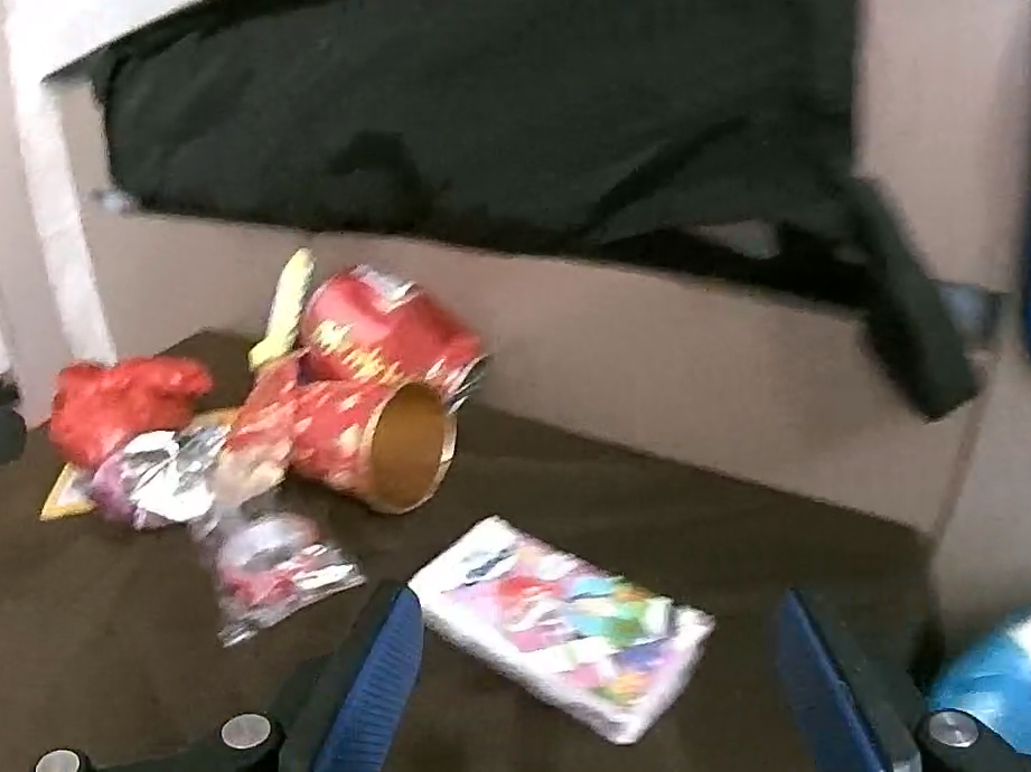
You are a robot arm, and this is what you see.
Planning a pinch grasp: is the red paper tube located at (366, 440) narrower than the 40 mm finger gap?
nope
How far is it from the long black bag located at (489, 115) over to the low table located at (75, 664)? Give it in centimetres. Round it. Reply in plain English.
From the long black bag located at (489, 115) to the low table located at (75, 664) it is 34 cm.
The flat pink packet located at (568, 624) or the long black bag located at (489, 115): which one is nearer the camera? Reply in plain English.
Of the flat pink packet located at (568, 624) and the long black bag located at (489, 115), the lower depth value goes to the flat pink packet.
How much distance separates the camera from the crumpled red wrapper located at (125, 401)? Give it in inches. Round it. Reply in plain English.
From the viewpoint of this photo, the crumpled red wrapper located at (125, 401) is 13 in away.
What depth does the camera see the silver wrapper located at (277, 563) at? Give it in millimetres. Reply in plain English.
The silver wrapper located at (277, 563) lies at roughly 284 mm from the camera.
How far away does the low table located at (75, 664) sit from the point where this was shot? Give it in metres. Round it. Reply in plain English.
Measured from the camera, the low table located at (75, 664) is 0.24 m away.
